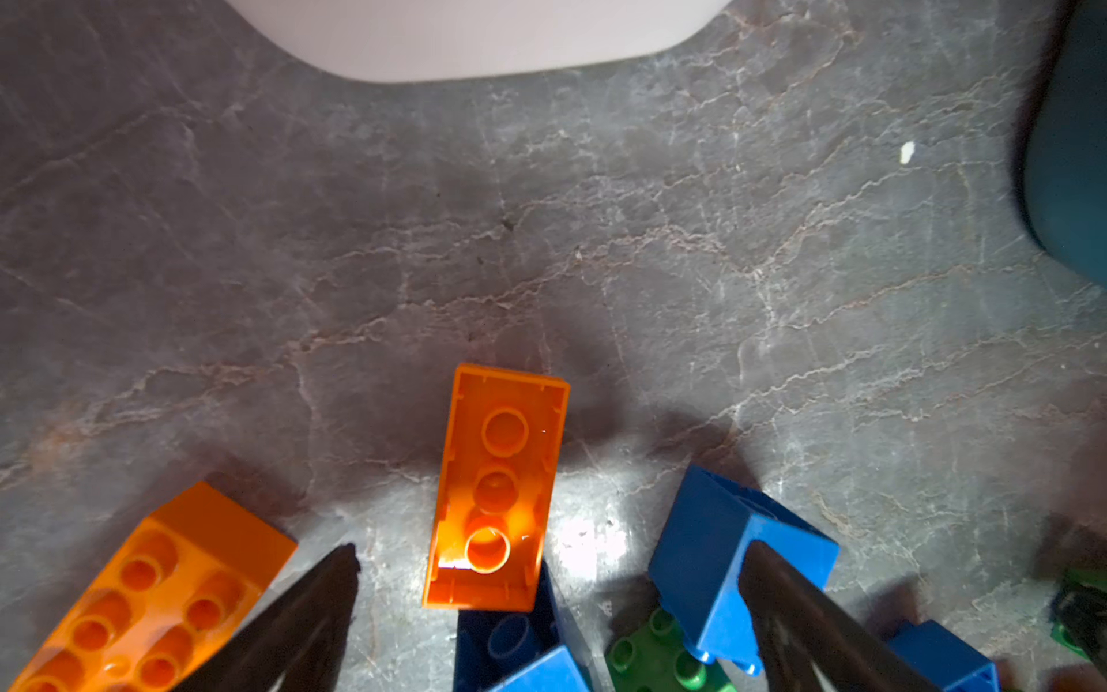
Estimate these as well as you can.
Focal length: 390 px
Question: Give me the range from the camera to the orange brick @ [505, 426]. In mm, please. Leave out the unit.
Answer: 111

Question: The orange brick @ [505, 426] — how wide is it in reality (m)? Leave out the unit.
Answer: 0.032

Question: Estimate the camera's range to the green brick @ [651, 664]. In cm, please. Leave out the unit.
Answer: 12.5

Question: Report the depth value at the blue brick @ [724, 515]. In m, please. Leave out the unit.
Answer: 0.113

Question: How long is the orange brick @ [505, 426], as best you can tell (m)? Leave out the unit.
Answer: 0.065

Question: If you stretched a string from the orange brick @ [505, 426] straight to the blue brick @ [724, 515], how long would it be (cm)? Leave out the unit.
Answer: 6.8

